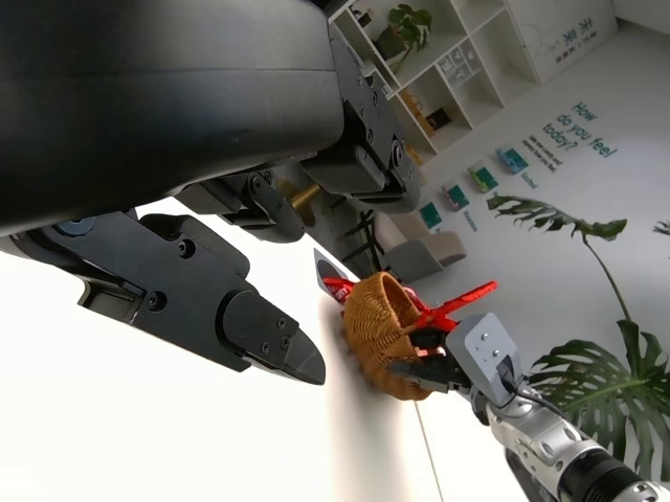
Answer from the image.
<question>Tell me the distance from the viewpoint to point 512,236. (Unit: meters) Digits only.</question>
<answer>3.08</answer>
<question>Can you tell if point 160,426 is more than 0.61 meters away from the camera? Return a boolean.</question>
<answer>false</answer>
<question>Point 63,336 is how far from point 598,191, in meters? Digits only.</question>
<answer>3.27</answer>
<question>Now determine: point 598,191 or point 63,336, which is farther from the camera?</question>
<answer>point 598,191</answer>
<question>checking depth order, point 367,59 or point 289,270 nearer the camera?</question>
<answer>point 289,270</answer>
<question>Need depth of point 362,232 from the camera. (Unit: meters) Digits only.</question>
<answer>3.71</answer>
